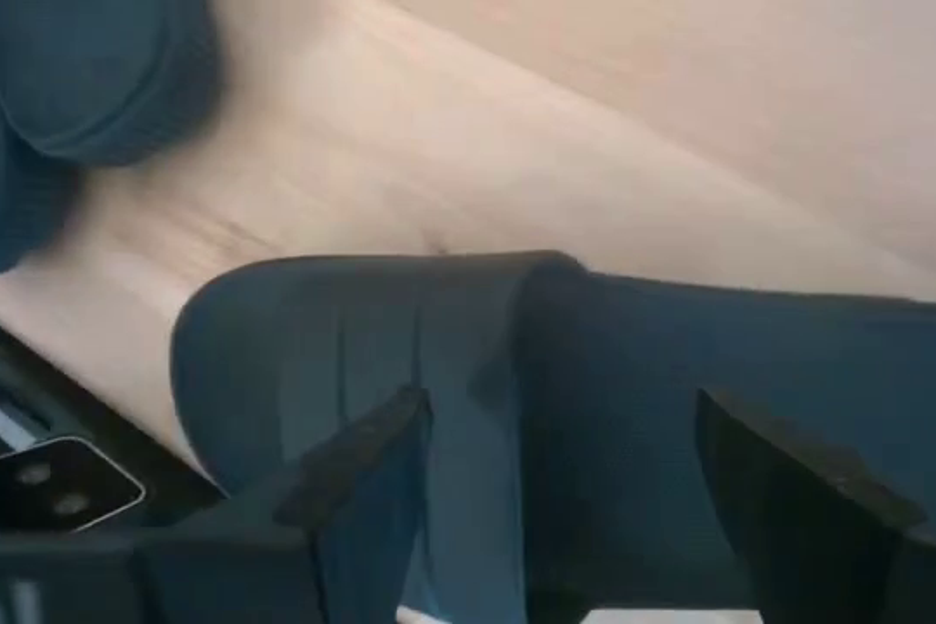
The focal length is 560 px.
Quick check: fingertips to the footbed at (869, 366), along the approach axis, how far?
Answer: 4.0 cm
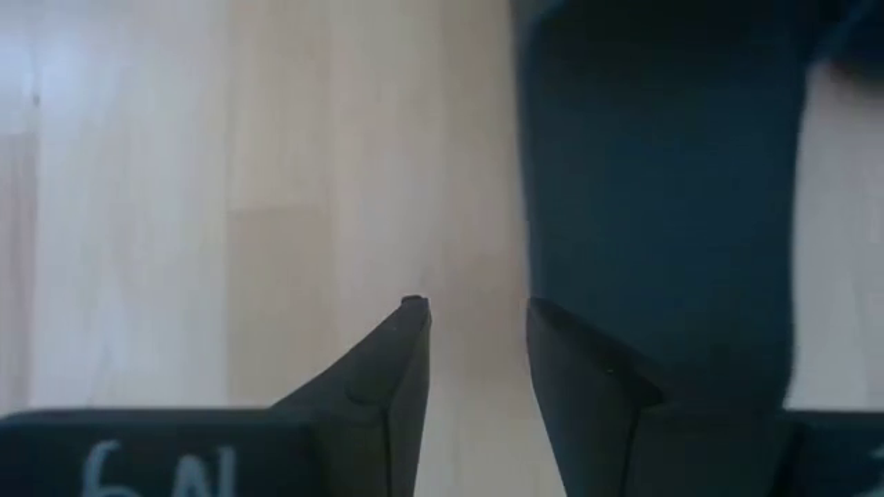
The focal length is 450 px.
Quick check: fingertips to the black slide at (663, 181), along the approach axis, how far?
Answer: 6.5 cm
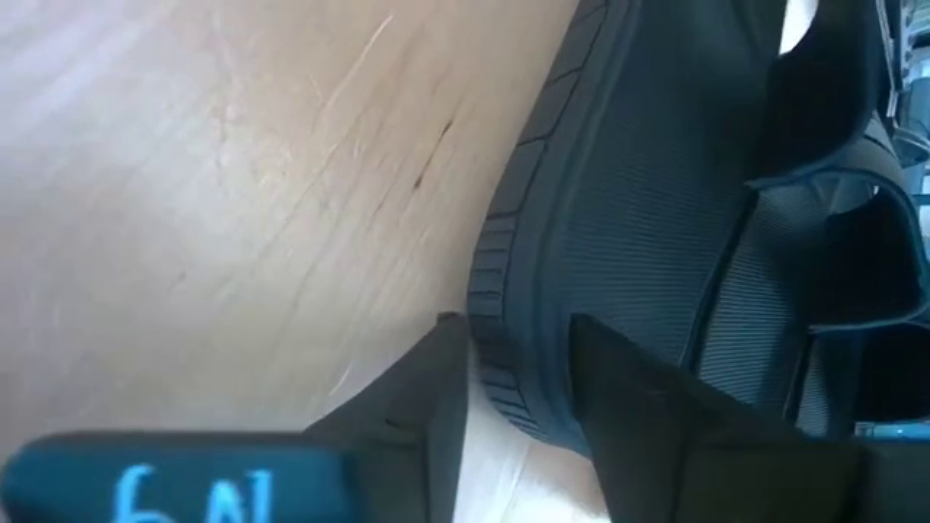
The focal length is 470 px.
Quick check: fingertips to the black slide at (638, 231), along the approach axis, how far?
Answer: 4.1 cm
